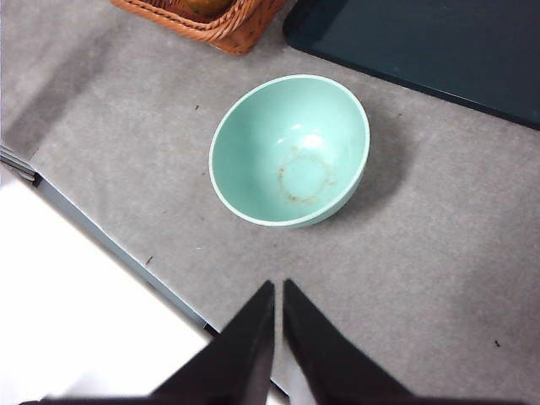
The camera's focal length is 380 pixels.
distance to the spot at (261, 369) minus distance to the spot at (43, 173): -33.4 cm
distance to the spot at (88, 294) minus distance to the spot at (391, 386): 27.8 cm
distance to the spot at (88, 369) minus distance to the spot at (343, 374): 24.7 cm
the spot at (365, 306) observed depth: 26.9 cm
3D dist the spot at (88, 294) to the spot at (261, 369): 30.8 cm
